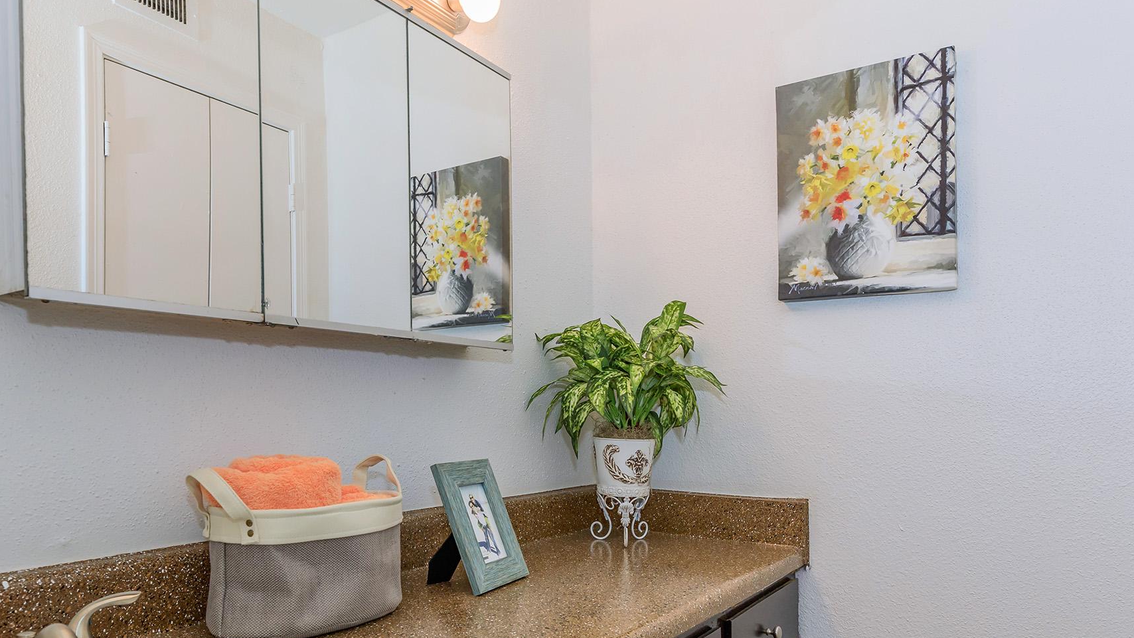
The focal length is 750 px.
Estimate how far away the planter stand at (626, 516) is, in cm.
178.0
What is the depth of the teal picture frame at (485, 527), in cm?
129.3
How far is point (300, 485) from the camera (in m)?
1.00
